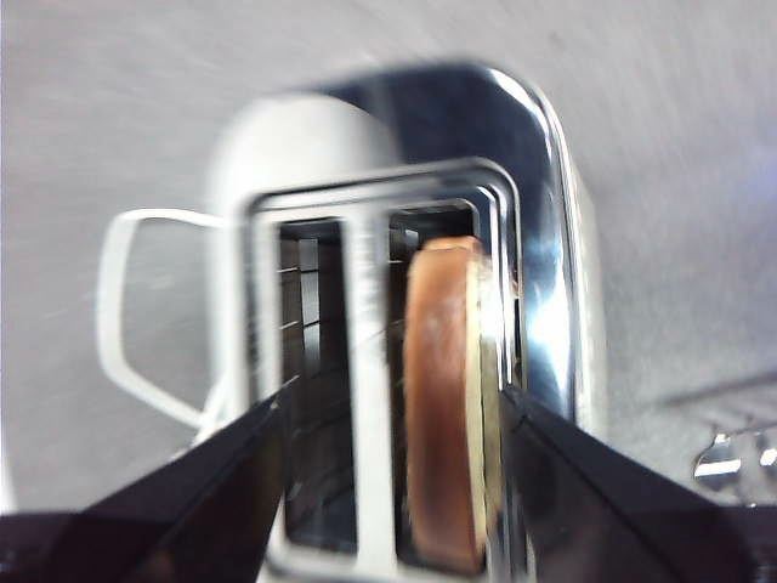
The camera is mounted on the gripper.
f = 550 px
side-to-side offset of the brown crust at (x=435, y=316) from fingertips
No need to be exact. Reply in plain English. 1 cm to the right, approximately.
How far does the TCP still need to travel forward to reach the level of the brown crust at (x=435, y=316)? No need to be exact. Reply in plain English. 5 cm in the pointing direction.
